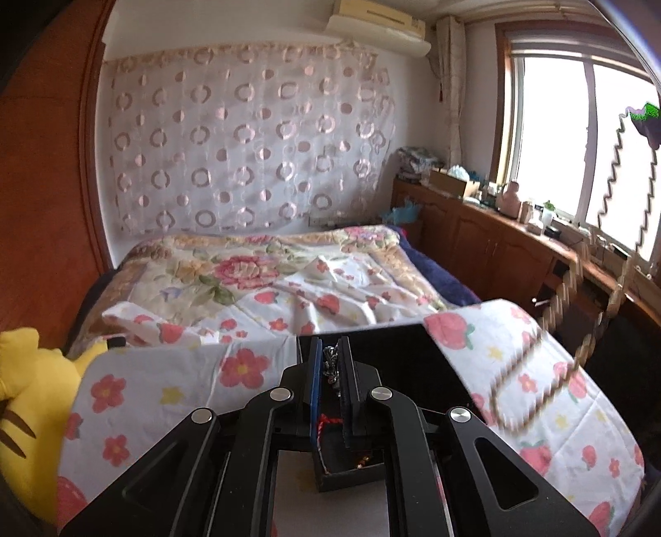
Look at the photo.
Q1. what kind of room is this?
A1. a bedroom

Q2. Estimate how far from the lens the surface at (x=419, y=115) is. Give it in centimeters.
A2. 182.0 centimetres.

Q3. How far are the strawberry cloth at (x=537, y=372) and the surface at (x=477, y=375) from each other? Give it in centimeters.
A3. 11.0 centimetres.

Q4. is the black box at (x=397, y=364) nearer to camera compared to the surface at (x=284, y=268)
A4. Yep.

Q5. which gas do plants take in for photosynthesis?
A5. carbon dioxide

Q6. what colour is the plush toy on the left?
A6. yellow with dark stripes

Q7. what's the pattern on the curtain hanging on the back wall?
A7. It has rows of rings and dots on a sheer, pale fabric.

